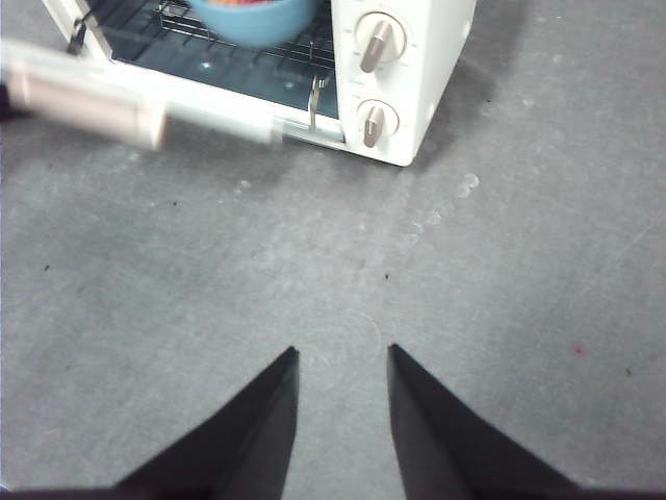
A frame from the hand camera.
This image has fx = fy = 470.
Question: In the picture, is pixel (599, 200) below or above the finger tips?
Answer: above

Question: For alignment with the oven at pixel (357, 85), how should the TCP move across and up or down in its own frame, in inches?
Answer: 0.5in to the right and 2.3in up

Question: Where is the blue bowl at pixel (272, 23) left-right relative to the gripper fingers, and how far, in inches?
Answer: 2.1in to the left

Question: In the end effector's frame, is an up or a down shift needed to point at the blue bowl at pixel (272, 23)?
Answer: up

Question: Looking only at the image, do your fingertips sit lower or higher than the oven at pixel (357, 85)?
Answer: lower

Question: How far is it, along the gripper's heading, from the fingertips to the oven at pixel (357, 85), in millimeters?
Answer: 282mm

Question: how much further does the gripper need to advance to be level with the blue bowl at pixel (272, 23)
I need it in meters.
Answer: 0.288m

